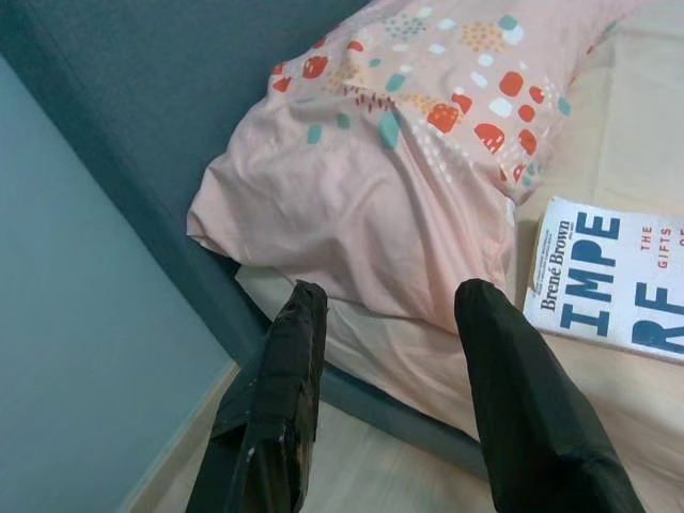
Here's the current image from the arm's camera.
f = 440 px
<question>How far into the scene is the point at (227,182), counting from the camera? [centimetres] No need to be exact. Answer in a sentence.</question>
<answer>The distance between the lens and the point at (227,182) is 49 cm.</answer>
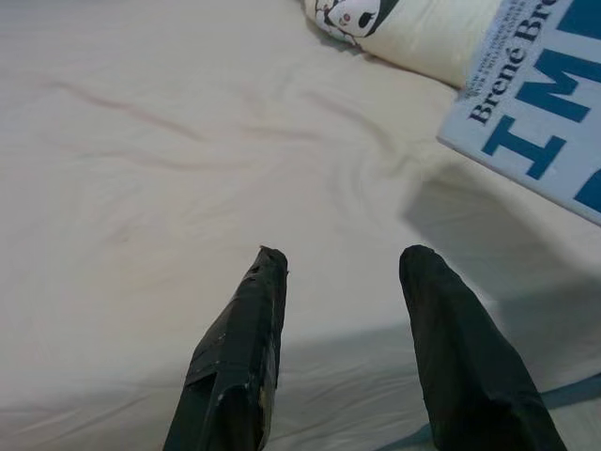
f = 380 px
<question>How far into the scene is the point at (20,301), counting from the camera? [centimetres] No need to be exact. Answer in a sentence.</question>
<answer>The distance between the lens and the point at (20,301) is 29 cm.</answer>
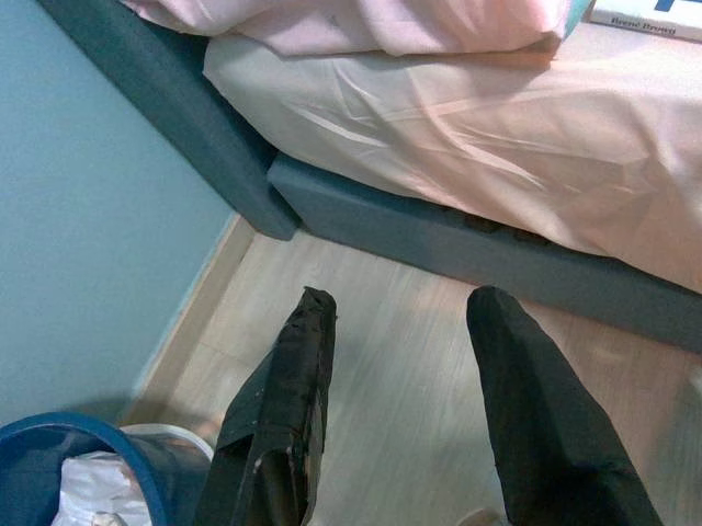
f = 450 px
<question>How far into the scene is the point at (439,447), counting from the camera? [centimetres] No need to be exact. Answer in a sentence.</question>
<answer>The distance between the lens and the point at (439,447) is 60 cm.</answer>
